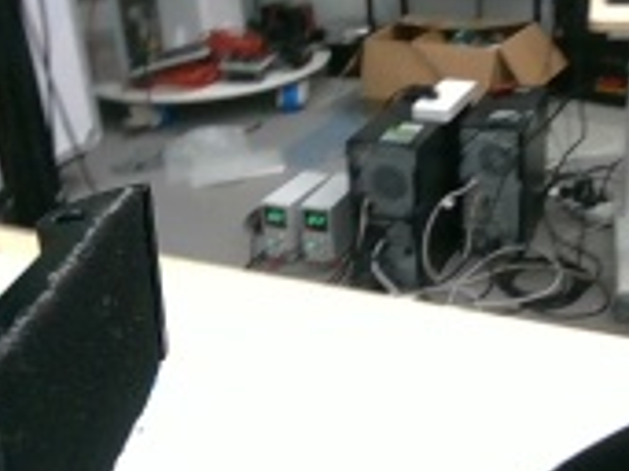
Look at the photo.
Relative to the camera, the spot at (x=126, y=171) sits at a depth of 270 cm.
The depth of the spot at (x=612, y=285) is 176 cm.
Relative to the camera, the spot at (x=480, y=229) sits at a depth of 190 cm.
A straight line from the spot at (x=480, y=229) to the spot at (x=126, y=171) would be 130 cm long.
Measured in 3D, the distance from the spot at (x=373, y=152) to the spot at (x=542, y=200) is 54 cm.
